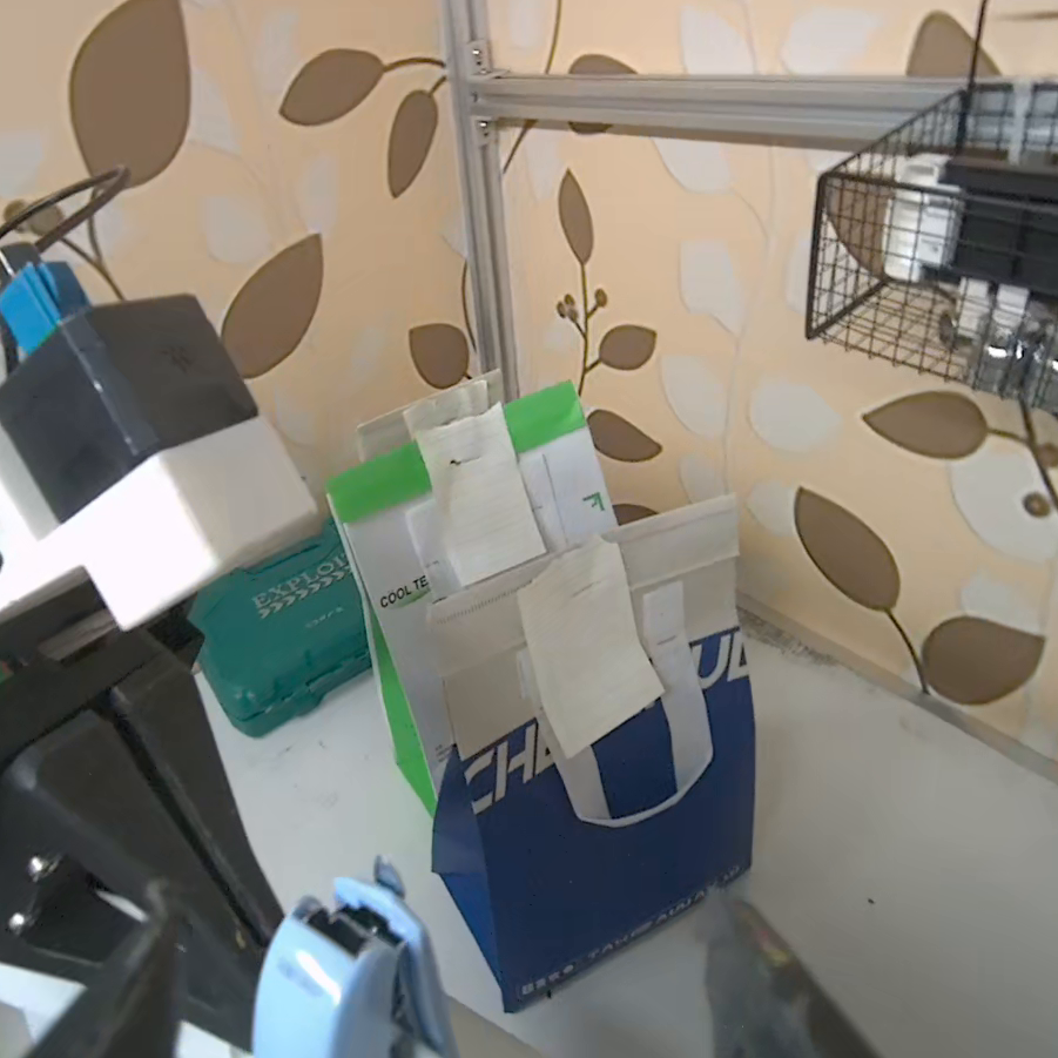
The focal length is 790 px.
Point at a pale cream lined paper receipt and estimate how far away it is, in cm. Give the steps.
Position in the image: (590, 659)
Edges: (557, 556), (611, 729)
Apparent span = √((611 − 557)² + (729 − 556)²) = 181 px
Actual span ≈ 10.1 cm
Distance = focal length × actual span ÷ apparent span = 790 × 10.1 ÷ 181 = 44.1 cm
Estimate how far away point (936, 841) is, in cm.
53.7
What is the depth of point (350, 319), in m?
0.829
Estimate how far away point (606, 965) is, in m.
0.508
